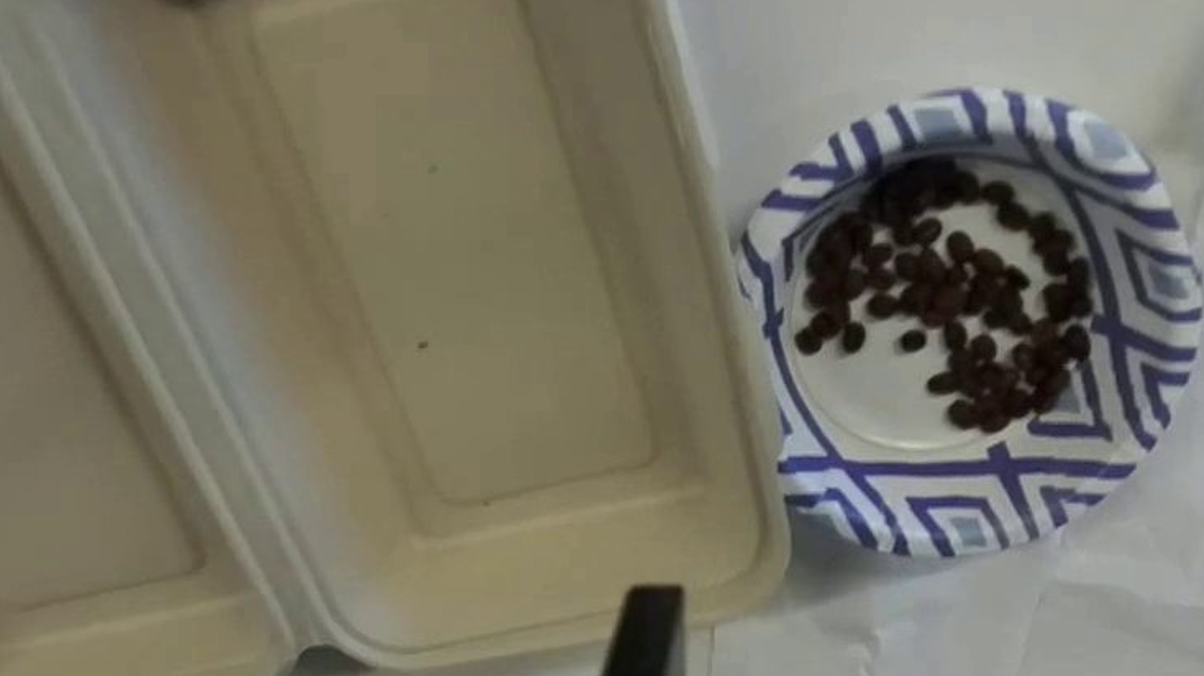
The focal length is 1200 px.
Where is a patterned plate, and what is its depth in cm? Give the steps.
Location: (925, 488)
Opposite edges: (932, 96), (1025, 540)
Span in pixels = √((1025 - 932)² + (540 - 96)²) = 454 px
Actual span ≈ 14.7 cm
Depth = focal length × actual span / span in pixels = 1200 × 14.7 / 454 = 38.9 cm
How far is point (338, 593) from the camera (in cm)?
39.0
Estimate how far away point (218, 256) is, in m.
0.351
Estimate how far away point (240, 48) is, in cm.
34.2
